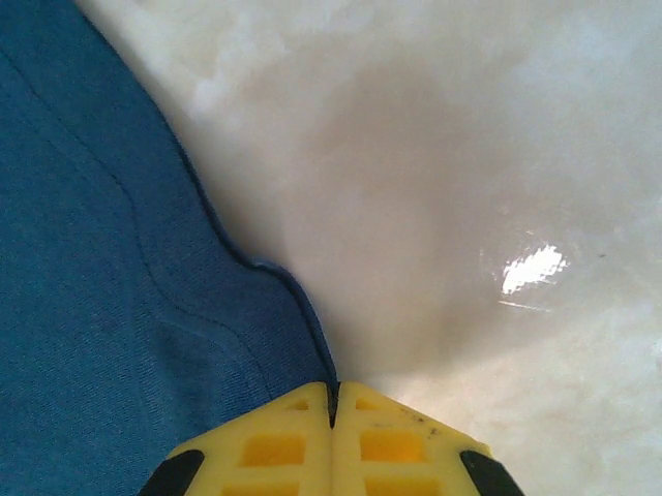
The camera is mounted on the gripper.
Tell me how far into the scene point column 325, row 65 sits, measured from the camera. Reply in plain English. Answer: The scene depth at point column 325, row 65 is 3.1 inches.
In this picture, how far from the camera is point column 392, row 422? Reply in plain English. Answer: The distance from the camera to point column 392, row 422 is 2.8 inches.
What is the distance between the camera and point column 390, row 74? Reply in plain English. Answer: From the viewpoint of this photo, point column 390, row 74 is 3.0 inches away.
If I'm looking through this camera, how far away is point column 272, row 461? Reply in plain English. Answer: The estimated depth of point column 272, row 461 from the camera is 2.8 inches.
